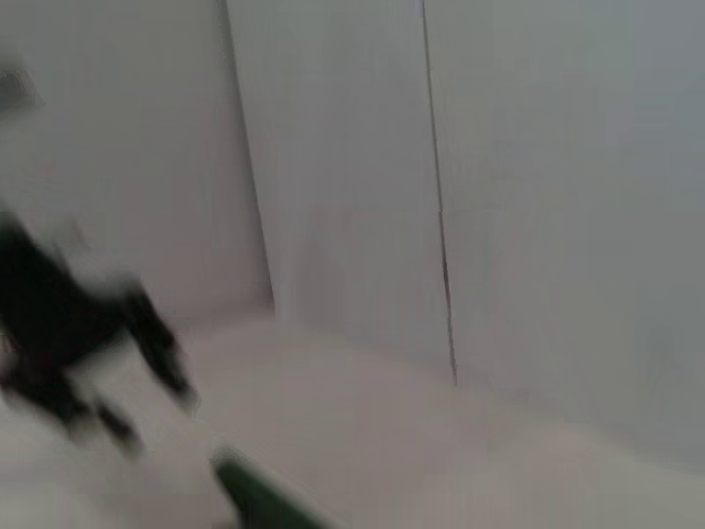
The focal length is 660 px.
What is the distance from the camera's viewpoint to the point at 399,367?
73.9cm

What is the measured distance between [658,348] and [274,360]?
0.427m

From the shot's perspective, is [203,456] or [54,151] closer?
[203,456]

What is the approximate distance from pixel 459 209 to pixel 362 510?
292 mm

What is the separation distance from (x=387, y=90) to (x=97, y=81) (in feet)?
1.324

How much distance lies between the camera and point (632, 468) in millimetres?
525

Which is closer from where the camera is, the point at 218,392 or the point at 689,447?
the point at 689,447

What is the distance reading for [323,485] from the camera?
0.536 metres

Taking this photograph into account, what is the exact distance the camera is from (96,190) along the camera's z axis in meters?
0.883

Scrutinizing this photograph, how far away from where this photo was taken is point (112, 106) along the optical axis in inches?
34.15

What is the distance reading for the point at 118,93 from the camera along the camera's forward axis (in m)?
0.866

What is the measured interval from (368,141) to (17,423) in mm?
471

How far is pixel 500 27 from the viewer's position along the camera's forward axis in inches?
21.40

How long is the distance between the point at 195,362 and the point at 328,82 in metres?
0.364

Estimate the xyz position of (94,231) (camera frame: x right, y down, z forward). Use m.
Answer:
(-0.354, -0.045, 0.896)

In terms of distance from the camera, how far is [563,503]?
49.1 centimetres

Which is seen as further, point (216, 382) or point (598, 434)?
point (216, 382)

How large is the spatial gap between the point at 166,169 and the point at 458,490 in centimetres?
61.4

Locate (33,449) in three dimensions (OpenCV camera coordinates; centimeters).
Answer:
(-31.0, 17.4, 64.0)

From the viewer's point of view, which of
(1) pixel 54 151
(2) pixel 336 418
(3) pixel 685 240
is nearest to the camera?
(3) pixel 685 240

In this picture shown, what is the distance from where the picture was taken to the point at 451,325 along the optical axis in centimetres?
70.6

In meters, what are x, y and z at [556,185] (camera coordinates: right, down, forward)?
(0.160, -0.065, 0.545)

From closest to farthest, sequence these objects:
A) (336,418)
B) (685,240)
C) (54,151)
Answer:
(685,240)
(336,418)
(54,151)
